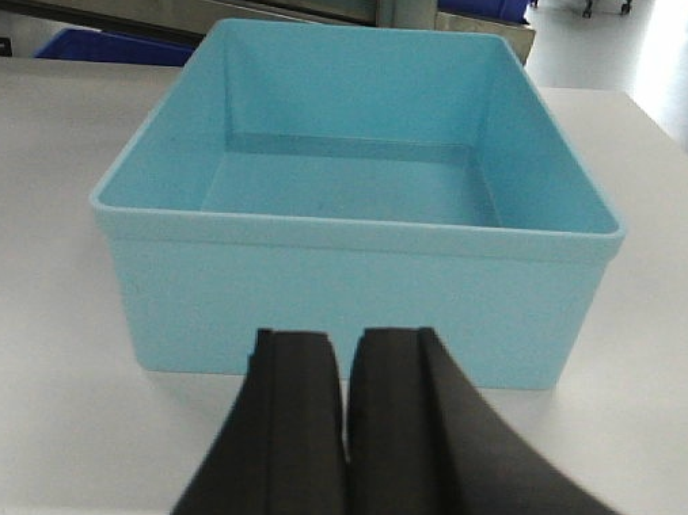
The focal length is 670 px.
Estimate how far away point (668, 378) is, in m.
0.373
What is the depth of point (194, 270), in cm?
31.6
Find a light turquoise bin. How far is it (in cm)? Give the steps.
Pixel: (356, 282)
Edge pixels: (94, 190), (617, 216)
Apparent size = √((617 − 94)² + (216 − 190)²) = 524 px
Real size ≈ 23.9 cm
Distance from the camera = focal length × real size / apparent size = 670 × 23.9 / 524 = 30.6 cm
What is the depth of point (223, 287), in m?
0.322
